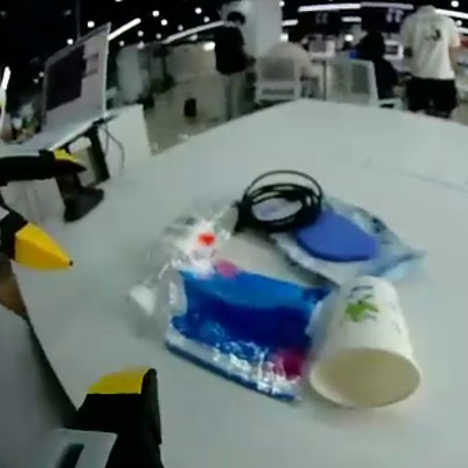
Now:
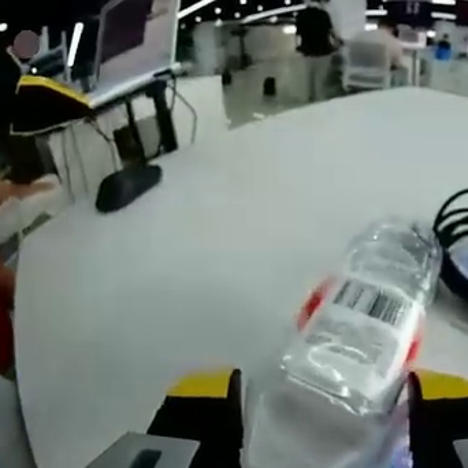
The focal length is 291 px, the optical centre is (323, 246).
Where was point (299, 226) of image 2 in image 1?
[181, 210]
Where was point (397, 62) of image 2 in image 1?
[307, 72]
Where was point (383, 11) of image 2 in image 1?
[296, 22]
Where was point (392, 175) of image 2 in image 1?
[243, 175]
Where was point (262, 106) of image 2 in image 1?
[184, 126]
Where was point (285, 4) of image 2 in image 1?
[204, 22]
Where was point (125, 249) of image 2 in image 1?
[89, 237]
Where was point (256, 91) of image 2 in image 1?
[178, 112]
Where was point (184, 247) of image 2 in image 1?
[122, 229]
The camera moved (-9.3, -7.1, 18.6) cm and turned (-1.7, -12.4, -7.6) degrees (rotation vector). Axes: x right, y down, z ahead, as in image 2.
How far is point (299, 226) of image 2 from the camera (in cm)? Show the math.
Same point in image 1: (181, 210)
Lens distortion: too large to triangulate
Depth ≈ 24.3 cm
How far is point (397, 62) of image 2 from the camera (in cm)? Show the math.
Same point in image 1: (307, 72)
Lens distortion: too large to triangulate
Depth ≈ 257.9 cm
